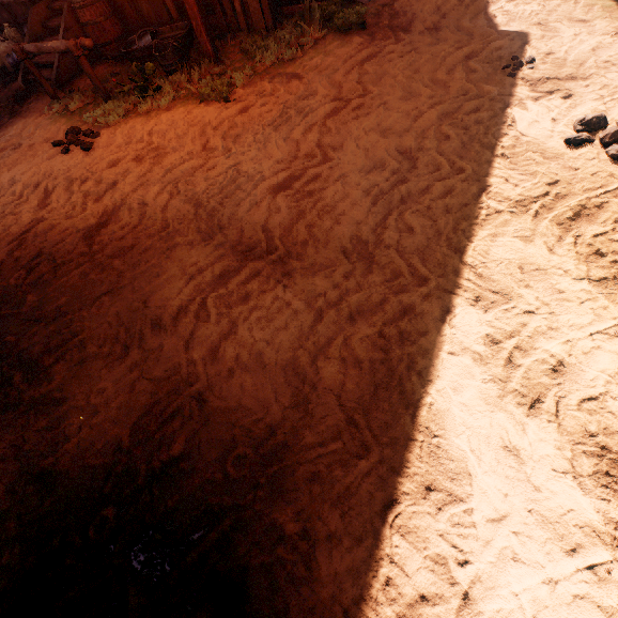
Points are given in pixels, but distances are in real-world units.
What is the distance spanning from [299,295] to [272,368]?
2.27 feet

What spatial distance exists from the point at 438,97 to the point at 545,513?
432 cm

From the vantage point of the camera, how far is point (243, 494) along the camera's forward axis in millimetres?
2151

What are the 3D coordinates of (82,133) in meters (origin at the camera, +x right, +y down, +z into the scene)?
(-3.63, -2.81, 5.57)

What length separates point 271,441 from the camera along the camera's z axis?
7.53 ft

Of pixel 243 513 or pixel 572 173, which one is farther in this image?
pixel 572 173

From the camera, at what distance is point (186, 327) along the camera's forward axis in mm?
2965

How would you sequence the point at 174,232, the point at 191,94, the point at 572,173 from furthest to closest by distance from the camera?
the point at 191,94, the point at 174,232, the point at 572,173

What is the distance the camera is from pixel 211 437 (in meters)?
2.40

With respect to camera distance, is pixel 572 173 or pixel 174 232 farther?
pixel 174 232

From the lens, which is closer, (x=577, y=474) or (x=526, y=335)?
(x=577, y=474)

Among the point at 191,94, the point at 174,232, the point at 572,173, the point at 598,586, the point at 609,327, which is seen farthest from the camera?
the point at 191,94

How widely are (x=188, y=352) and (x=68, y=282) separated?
185 cm

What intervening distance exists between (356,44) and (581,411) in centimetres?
574

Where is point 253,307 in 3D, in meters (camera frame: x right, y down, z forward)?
(-0.48, -0.01, 2.96)

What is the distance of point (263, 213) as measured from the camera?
3619 mm

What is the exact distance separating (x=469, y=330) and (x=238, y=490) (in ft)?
6.30

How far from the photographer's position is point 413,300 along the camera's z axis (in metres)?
2.65

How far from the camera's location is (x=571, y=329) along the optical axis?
2307mm

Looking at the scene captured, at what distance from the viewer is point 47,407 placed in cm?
281

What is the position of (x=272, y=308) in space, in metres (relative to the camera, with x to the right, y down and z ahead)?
(-0.31, 0.00, 2.91)

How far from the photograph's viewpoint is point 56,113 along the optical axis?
6.31 metres

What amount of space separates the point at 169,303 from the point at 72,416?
3.91ft
